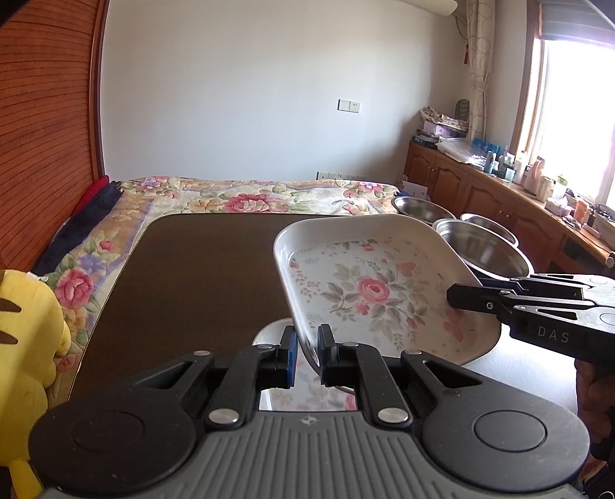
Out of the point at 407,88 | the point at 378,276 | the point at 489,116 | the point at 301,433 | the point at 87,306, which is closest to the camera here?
the point at 301,433

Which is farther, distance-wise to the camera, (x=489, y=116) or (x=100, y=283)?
(x=489, y=116)

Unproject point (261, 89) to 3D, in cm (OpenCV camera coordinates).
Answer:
(-34.3, -120.1, 162.3)

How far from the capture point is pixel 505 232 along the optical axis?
0.494m

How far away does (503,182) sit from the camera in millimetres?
1310

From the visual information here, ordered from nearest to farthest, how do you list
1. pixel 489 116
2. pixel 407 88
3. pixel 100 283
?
pixel 100 283
pixel 489 116
pixel 407 88

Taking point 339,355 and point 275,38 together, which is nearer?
point 339,355

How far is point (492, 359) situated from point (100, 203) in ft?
3.812

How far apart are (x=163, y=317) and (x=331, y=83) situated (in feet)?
6.488

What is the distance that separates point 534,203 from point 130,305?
1.550 metres

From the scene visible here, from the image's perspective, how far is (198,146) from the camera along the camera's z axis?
5.719 feet

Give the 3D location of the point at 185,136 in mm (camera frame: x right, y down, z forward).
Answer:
(-873, -912, 1673)

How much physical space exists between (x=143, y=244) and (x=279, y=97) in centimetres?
173.9

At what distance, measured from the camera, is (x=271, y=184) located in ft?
4.343

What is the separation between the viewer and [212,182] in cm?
126.6

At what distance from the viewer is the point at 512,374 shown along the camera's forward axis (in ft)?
0.794

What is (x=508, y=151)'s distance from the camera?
1.473 m

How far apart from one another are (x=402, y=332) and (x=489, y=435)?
0.138 m

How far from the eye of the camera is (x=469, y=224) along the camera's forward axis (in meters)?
0.406

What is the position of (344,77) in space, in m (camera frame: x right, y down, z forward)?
(0.217, -1.340, 1.673)

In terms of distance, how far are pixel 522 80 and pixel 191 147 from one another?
7.583 feet

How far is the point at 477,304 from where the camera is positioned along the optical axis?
0.569 feet

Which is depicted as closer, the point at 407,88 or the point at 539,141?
the point at 539,141
